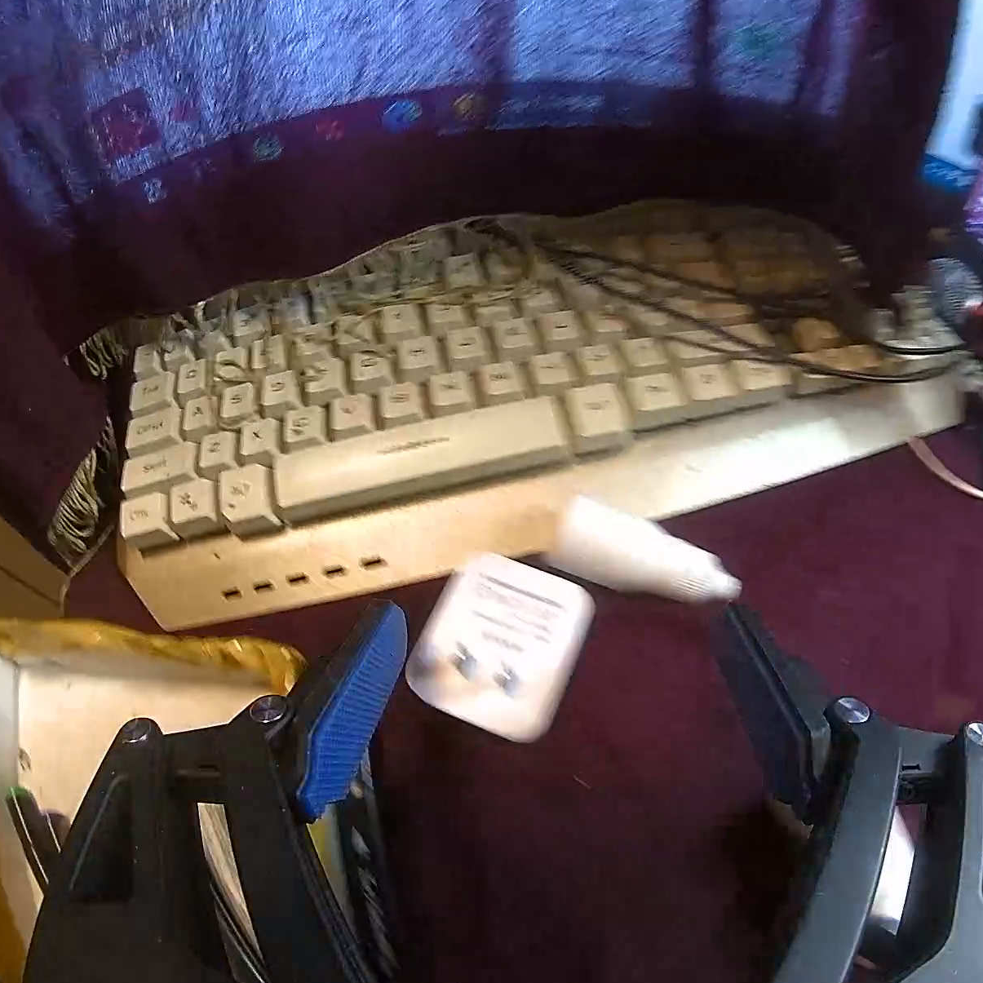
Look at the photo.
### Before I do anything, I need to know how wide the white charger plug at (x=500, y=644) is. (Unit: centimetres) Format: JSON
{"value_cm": 4.4}

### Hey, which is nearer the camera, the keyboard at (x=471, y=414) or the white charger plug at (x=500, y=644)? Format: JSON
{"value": "white charger plug"}

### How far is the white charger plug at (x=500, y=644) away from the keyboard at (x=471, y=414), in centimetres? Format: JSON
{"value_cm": 8.0}

